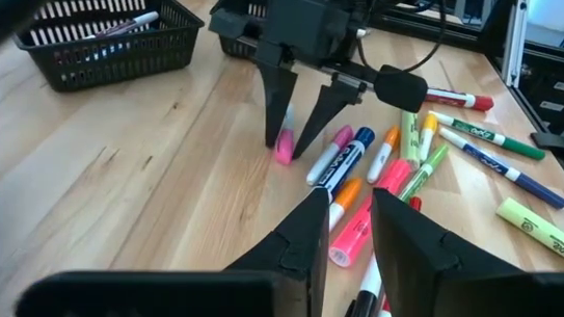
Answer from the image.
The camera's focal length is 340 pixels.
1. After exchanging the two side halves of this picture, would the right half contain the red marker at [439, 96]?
No
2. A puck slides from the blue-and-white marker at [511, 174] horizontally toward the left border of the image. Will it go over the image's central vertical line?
Yes
